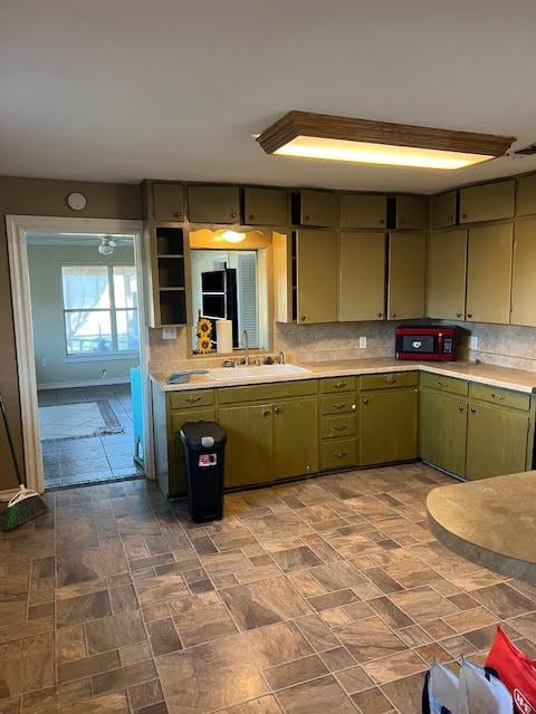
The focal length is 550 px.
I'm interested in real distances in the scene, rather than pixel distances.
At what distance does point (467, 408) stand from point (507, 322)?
2.41 ft

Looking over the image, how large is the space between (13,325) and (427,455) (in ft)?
11.5

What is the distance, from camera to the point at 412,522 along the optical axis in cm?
366

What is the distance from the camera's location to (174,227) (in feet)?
13.8

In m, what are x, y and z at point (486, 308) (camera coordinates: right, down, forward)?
(1.77, -0.39, 4.42)

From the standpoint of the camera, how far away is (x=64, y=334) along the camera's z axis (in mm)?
8914

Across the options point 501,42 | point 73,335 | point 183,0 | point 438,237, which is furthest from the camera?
point 73,335

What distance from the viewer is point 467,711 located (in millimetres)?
1546

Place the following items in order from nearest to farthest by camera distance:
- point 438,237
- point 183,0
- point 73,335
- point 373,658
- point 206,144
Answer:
1. point 183,0
2. point 373,658
3. point 206,144
4. point 438,237
5. point 73,335

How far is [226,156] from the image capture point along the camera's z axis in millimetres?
3385

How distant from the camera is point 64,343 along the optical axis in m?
8.93

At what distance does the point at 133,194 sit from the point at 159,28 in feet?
8.91

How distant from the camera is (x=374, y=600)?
279cm

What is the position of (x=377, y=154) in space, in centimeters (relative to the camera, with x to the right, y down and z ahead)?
(62, -115, 309)

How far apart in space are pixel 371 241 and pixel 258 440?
2.03m

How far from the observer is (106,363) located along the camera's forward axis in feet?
30.3

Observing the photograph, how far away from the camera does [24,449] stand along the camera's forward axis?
4.17 metres

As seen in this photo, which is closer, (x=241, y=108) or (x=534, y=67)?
(x=534, y=67)

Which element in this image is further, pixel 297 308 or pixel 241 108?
pixel 297 308

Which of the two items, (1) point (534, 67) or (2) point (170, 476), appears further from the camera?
(2) point (170, 476)

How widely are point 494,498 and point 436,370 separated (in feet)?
9.70

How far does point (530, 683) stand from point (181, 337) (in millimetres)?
3536

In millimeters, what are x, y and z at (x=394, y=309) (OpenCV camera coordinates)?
(1160, -434, 4996)
